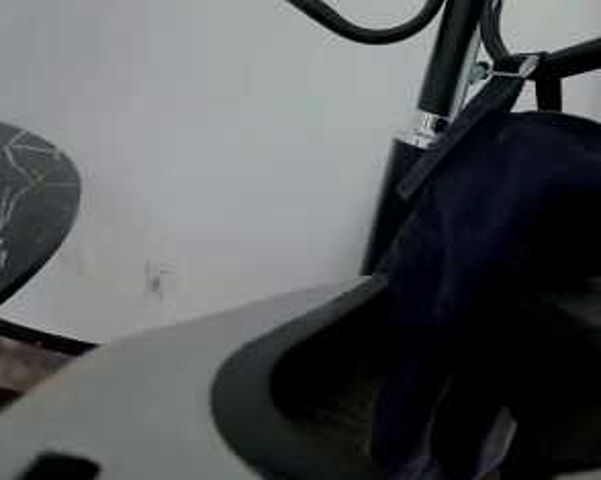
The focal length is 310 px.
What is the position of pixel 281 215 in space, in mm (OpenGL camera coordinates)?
(-53, 65, -892)

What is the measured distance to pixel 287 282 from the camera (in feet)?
3.296

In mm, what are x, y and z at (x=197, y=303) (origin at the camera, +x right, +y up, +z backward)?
(-297, -186, -991)

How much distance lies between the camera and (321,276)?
101.5cm

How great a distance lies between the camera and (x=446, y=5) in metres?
0.138

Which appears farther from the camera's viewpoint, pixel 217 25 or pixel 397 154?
pixel 217 25

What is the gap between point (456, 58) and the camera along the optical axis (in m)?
0.147

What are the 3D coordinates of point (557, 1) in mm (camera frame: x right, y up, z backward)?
(869, 830, -604)

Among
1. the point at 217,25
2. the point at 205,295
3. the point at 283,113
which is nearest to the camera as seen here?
the point at 217,25

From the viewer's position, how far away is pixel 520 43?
68.8 cm

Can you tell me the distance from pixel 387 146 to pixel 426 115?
70.6cm

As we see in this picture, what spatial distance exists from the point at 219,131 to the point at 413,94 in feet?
1.723

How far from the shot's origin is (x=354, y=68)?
71.0 cm

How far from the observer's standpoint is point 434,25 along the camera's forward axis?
2.150 ft

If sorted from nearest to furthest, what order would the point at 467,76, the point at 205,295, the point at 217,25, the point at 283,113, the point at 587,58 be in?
the point at 587,58 → the point at 467,76 → the point at 217,25 → the point at 283,113 → the point at 205,295

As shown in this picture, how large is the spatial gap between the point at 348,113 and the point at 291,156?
187 mm

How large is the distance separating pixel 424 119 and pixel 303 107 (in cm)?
63.3

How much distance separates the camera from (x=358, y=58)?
69.6 cm

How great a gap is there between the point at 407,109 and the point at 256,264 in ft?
2.024

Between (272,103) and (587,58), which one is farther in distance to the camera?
(272,103)

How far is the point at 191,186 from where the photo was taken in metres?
0.819

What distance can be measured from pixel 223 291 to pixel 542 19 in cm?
138.8

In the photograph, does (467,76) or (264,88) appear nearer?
(467,76)
